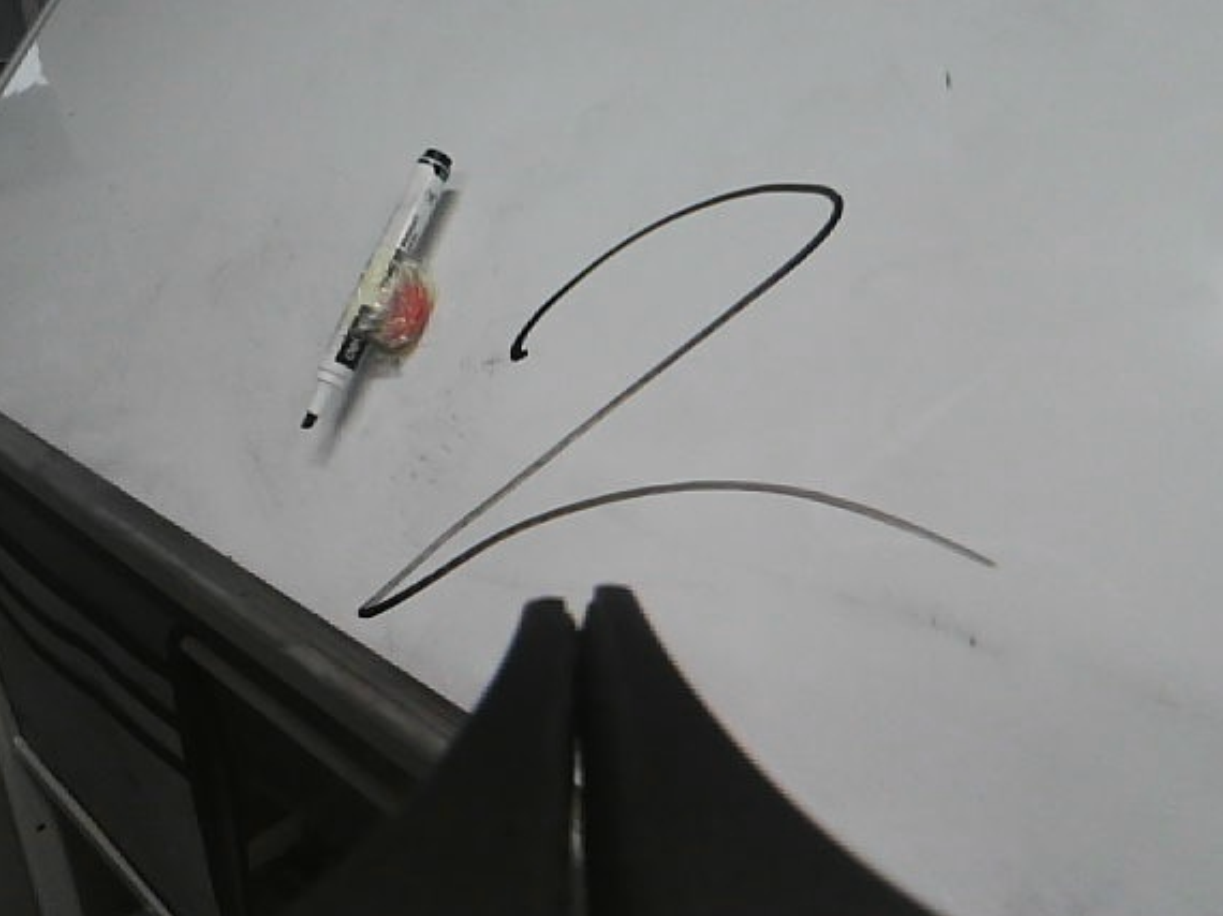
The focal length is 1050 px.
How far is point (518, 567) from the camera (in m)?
0.381
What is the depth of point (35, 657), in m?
0.839
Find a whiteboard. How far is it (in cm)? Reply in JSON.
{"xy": [1011, 363], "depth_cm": 31.1}
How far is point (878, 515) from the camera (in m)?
0.314
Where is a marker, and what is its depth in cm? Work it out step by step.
Position in the image: (410, 219)
Opposite edges: (310, 428), (440, 153)
Size in pixels = √((440 - 310)² + (428 - 153)²) = 304 px
Physical size ≈ 13.7 cm
Depth = focal length × physical size / size in pixels = 1050 × 13.7 / 304 = 47.3 cm
